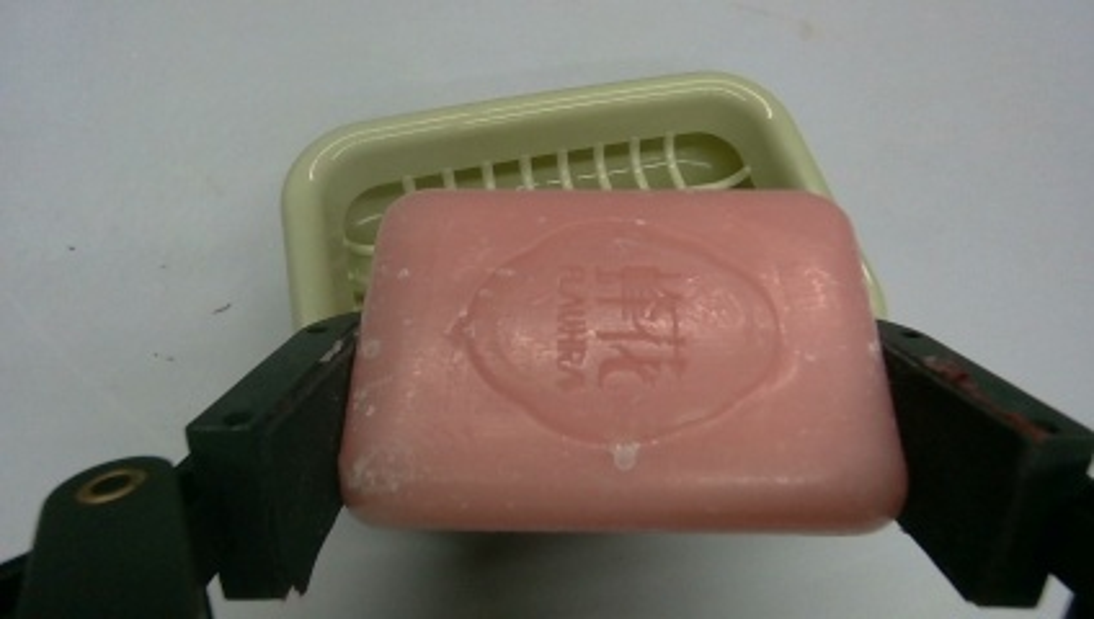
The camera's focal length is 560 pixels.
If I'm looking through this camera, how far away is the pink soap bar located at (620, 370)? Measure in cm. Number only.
7.3

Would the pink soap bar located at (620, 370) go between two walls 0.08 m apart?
Yes.

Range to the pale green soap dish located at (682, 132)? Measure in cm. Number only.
14.6

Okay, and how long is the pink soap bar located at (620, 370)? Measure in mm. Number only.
71

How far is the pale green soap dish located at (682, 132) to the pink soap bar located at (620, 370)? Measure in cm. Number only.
9.5

